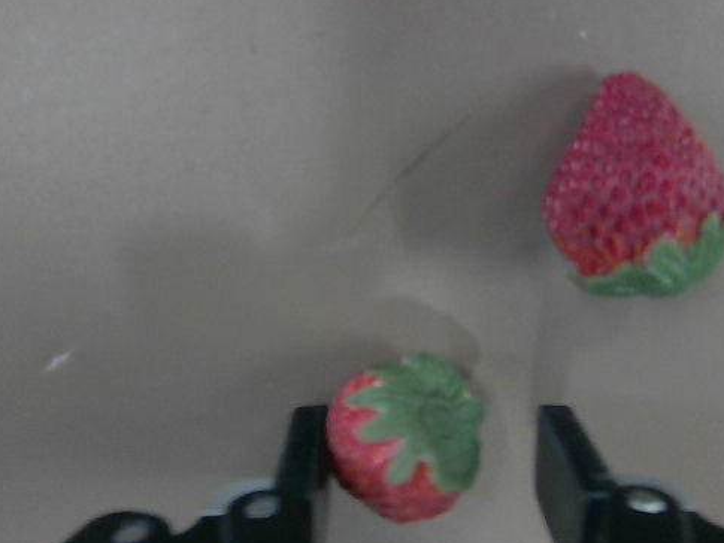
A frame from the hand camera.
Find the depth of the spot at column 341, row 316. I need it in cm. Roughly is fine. 14
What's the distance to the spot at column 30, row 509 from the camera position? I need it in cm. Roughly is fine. 15
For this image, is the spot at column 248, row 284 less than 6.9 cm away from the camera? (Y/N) N.
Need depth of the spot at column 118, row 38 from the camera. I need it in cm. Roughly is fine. 11
